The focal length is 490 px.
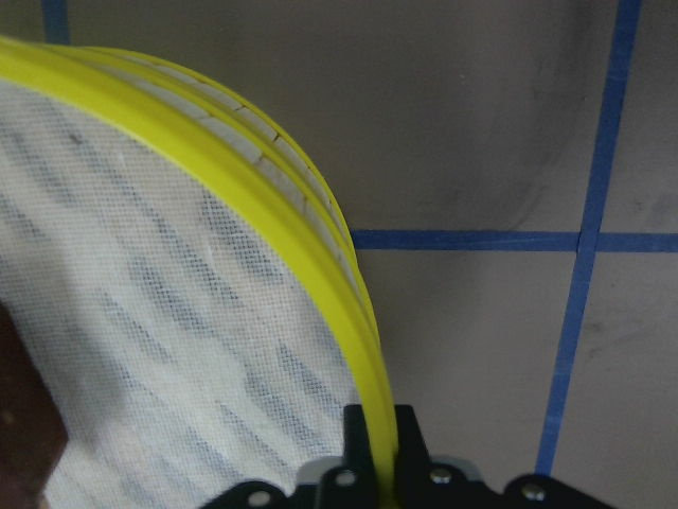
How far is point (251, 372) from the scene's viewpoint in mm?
175

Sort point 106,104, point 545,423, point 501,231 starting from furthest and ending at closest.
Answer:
point 545,423 > point 501,231 > point 106,104

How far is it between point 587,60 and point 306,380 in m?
0.181

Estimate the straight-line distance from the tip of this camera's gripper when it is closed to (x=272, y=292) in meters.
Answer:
0.058

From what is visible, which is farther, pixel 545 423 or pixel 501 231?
pixel 545 423

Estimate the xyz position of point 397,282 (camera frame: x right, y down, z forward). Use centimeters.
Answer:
(2.8, 1.3, 24.4)

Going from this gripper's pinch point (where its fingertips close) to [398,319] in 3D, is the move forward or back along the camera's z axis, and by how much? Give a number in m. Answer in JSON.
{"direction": "forward", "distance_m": 0.090}

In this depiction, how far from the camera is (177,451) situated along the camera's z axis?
190 millimetres

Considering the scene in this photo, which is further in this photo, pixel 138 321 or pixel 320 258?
pixel 138 321

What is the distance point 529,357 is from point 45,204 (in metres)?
0.232

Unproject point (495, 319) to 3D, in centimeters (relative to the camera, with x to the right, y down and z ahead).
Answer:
(7.9, 3.3, 25.2)

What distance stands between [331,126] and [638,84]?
139mm

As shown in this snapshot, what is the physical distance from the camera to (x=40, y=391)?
0.599 ft

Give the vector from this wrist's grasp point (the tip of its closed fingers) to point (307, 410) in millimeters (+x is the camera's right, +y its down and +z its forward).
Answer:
(-24, -3, 14)

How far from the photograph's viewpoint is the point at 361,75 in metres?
0.213

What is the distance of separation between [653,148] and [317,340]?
0.184 m

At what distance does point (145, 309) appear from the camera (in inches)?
6.84

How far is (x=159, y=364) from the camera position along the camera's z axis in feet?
0.590

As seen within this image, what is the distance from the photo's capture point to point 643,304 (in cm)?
25.4

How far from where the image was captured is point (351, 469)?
117mm

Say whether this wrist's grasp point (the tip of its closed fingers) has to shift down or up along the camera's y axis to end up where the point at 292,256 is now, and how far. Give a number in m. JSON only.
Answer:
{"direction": "up", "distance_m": 0.058}

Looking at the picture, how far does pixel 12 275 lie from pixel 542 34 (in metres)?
0.229

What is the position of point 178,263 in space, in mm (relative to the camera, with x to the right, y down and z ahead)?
(-55, 2, 167)

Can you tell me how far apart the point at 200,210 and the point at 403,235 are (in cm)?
10.8

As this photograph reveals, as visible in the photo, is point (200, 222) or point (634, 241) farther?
point (634, 241)

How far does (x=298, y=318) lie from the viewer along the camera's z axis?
164 mm

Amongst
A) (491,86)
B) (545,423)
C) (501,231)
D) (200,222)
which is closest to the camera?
(200,222)
